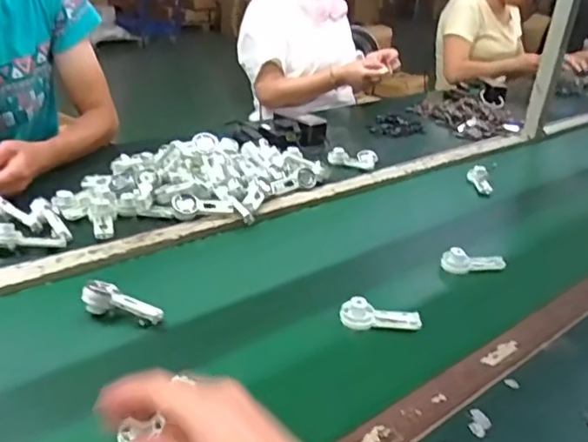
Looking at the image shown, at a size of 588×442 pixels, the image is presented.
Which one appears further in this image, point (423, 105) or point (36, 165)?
point (423, 105)

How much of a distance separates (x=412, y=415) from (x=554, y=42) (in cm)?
110.3

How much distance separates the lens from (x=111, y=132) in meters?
1.136

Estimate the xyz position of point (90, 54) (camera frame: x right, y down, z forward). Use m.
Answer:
(-0.405, -0.331, 1.151)

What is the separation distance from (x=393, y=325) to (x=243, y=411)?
0.350 meters

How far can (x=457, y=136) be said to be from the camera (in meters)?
1.417

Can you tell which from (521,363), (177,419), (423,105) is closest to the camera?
(177,419)

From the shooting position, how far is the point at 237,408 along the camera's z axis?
0.363 metres

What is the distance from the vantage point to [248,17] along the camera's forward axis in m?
1.578

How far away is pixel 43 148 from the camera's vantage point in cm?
94.2

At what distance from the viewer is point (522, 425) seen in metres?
0.555

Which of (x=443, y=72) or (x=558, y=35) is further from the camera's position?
(x=443, y=72)

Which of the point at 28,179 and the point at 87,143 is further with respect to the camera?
the point at 87,143

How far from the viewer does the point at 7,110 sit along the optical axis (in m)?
1.043

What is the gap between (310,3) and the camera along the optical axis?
1652 millimetres

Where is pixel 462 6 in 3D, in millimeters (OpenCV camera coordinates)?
(592, -755, 2038)

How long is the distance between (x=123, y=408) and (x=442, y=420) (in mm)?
319

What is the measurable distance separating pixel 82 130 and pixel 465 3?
1.506m

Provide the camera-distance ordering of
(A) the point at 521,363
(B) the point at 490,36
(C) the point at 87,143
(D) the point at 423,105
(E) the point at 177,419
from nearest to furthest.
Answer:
(E) the point at 177,419 < (A) the point at 521,363 < (C) the point at 87,143 < (D) the point at 423,105 < (B) the point at 490,36

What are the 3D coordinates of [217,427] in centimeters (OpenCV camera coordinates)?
(-4.6, 12.4, 34.9)

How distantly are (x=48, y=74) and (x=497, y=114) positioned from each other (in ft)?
3.608

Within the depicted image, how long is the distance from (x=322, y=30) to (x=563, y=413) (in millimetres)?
1326

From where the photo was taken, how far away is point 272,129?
1.232 metres
